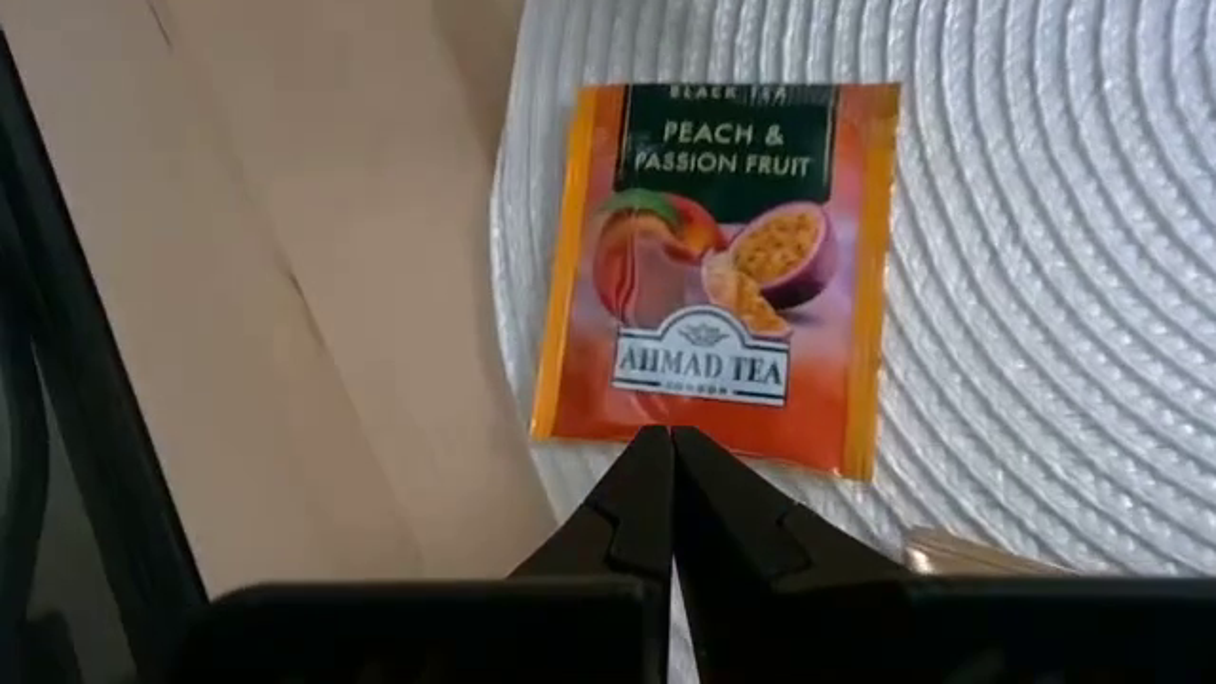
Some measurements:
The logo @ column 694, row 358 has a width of 1.7 centimeters.
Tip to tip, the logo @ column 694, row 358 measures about 3.1 centimeters.
